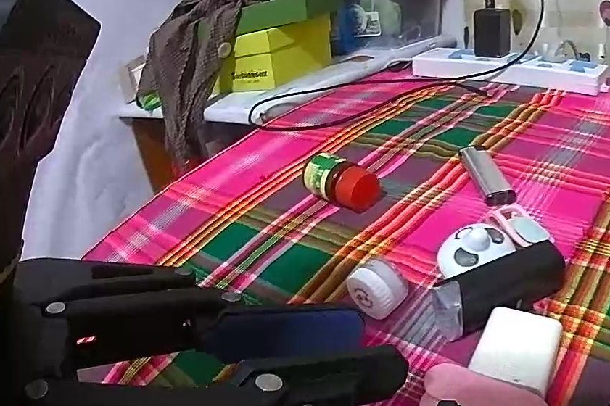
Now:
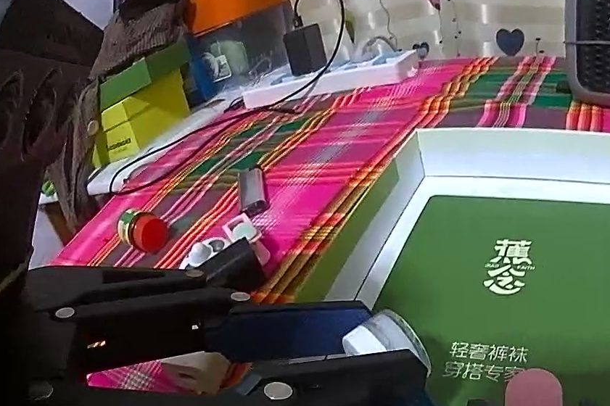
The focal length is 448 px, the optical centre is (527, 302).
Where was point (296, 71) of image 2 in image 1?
[478, 51]
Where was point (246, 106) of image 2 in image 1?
[415, 72]
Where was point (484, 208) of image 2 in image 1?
out of view
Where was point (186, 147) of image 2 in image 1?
[347, 98]
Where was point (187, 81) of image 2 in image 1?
[333, 28]
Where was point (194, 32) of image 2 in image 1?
out of view
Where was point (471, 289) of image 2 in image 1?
out of view
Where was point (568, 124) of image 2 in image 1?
out of view
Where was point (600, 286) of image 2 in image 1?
out of view
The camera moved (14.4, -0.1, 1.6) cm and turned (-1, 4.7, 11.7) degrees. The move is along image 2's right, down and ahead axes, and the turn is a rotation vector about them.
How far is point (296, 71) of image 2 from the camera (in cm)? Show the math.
Same point in image 1: (478, 51)
Lens distortion: too large to triangulate
Depth by eye ≈ 48.9 cm
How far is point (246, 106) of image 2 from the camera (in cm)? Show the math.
Same point in image 1: (415, 72)
Lens distortion: too large to triangulate
Depth by eye ≈ 49.8 cm
